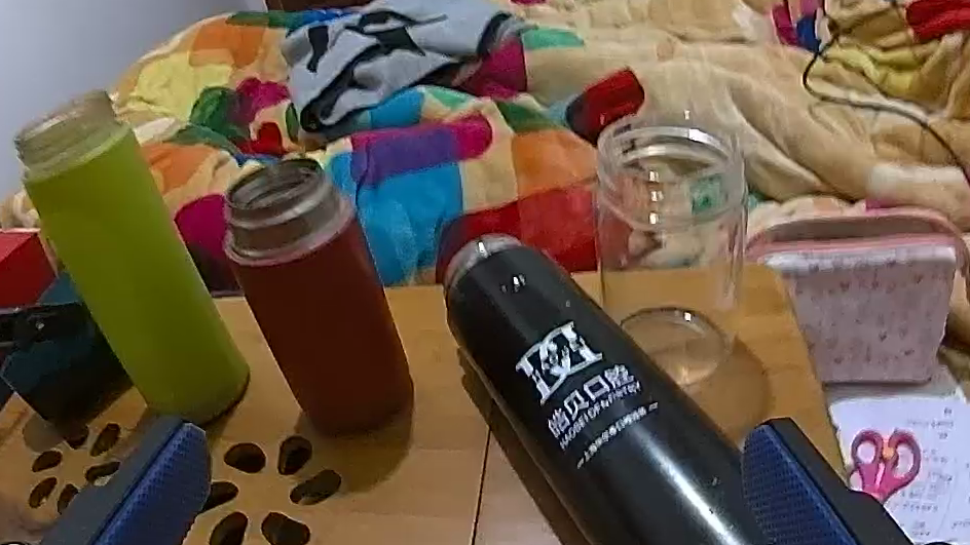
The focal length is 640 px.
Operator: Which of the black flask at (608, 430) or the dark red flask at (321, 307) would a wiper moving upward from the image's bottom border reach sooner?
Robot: The black flask
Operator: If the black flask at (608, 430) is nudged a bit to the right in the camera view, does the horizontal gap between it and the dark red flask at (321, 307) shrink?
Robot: No
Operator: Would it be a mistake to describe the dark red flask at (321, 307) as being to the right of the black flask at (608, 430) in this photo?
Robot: Yes
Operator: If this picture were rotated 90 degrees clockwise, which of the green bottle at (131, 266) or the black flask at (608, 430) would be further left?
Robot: The black flask
